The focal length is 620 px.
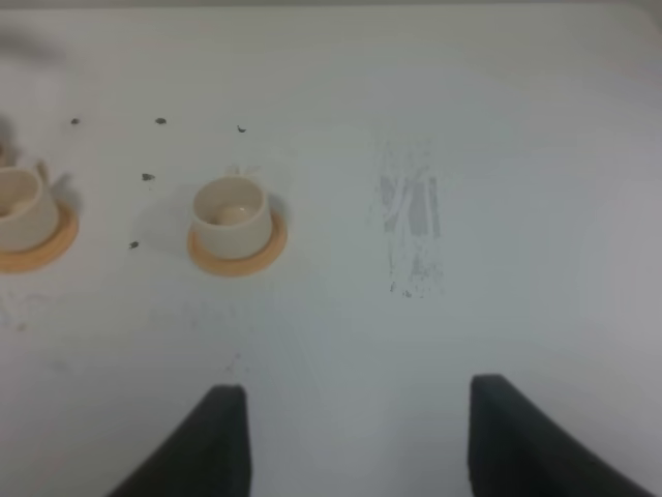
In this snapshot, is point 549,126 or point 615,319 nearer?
point 615,319

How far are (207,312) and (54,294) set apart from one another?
11.0 cm

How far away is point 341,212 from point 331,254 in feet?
0.143

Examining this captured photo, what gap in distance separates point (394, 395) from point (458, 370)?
45 mm

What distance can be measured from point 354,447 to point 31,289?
0.253 metres

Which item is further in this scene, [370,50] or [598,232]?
[370,50]

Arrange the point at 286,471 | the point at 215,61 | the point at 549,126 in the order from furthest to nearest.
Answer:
the point at 215,61, the point at 549,126, the point at 286,471

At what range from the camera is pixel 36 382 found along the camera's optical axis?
1.296 ft

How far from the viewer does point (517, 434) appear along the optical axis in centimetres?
9.3

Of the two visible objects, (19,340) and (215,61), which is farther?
(215,61)

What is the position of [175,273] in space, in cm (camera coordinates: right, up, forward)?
(-11.1, -1.5, 45.1)

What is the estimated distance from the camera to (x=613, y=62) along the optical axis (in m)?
0.625

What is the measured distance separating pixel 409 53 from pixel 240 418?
58.3cm

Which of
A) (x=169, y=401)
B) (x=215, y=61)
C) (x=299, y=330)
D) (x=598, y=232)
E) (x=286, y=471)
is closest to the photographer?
(x=286, y=471)

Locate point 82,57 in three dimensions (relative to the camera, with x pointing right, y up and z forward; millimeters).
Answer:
(-248, 196, 634)

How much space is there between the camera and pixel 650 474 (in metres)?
0.352

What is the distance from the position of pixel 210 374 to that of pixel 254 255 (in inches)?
3.74

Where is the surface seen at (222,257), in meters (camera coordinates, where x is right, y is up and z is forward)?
(-0.075, -0.003, 0.444)

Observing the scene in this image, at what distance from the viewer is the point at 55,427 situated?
376 millimetres

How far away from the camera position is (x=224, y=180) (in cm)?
44.0

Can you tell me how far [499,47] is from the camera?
64.4 centimetres

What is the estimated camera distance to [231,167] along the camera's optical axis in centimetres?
52.6

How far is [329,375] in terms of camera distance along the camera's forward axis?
0.396 metres
